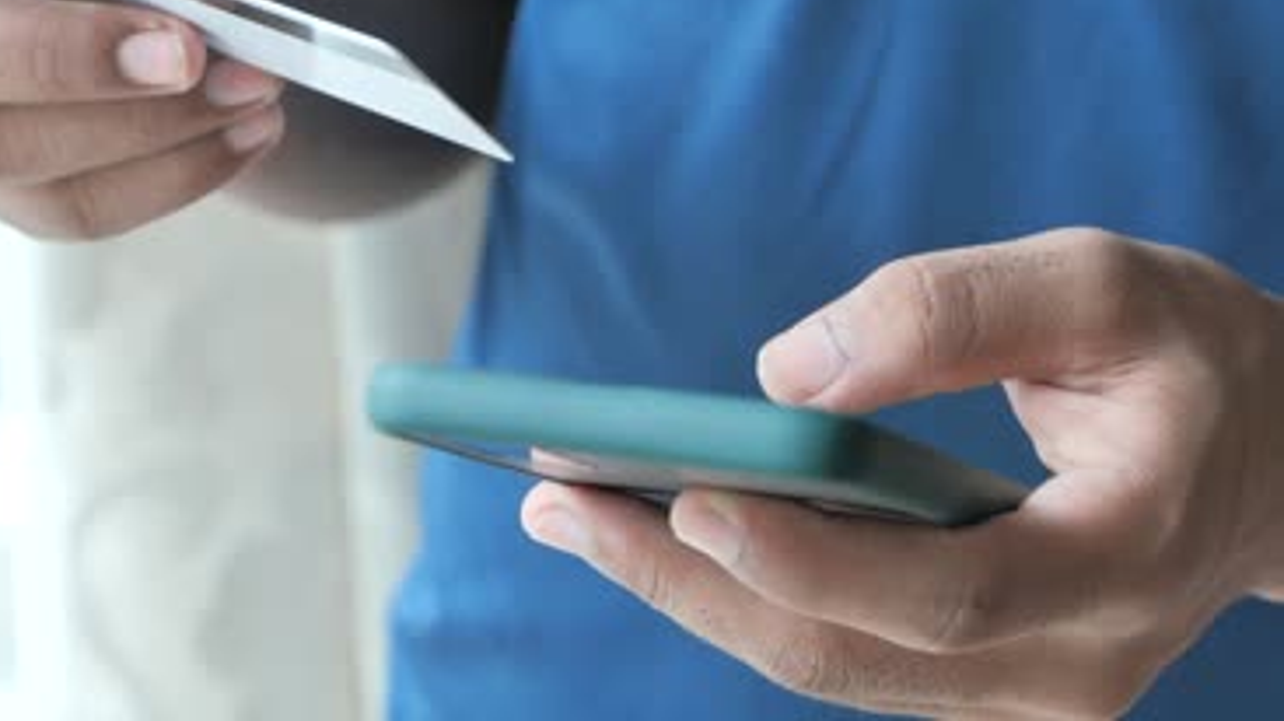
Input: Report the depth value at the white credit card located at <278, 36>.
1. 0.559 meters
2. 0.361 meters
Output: 1
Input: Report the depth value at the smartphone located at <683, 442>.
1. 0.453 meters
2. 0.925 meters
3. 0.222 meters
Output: 1
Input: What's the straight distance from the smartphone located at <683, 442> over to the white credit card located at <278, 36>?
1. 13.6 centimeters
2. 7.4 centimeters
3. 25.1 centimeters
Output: 1
